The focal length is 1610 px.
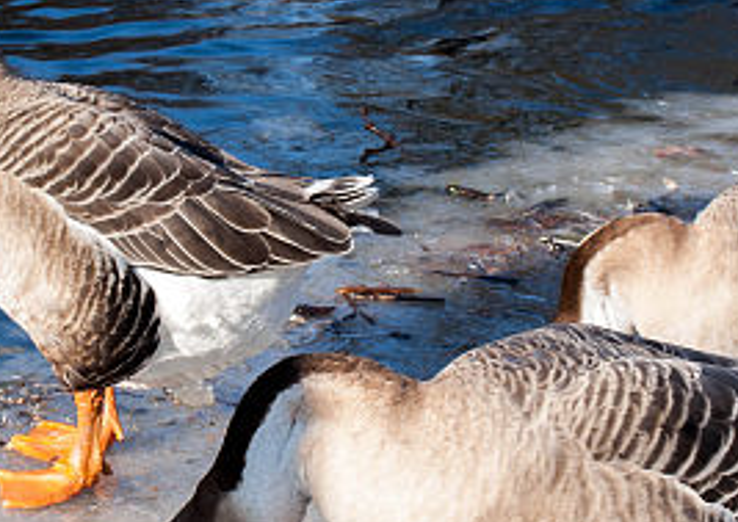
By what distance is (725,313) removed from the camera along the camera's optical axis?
17.4 ft

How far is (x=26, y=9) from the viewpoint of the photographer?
1313 centimetres

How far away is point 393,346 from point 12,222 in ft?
6.15

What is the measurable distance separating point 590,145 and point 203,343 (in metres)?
4.42

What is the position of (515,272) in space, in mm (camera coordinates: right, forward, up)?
(653, 7272, -49)

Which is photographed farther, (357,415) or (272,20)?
(272,20)

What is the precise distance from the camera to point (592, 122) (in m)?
9.94

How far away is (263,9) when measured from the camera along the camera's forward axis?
13.4 metres

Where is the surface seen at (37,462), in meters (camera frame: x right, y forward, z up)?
(-1.16, 5.59, -0.71)

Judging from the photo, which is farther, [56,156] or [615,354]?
[56,156]

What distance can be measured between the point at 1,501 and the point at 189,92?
5826 mm

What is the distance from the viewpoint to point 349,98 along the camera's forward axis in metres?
10.8

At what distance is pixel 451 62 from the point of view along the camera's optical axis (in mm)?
11811

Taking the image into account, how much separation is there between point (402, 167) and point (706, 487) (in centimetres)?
508

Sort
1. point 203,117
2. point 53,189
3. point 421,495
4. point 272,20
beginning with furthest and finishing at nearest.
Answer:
point 272,20 → point 203,117 → point 53,189 → point 421,495

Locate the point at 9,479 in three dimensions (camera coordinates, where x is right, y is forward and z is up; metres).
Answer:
(-1.20, 5.32, -0.73)

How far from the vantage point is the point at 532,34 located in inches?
504

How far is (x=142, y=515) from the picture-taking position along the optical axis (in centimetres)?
532

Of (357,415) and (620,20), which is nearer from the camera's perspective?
(357,415)

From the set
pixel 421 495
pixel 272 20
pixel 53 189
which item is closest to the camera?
pixel 421 495

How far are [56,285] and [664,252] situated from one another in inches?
77.9

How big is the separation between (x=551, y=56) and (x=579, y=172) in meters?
3.42

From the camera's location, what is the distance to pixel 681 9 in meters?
13.8
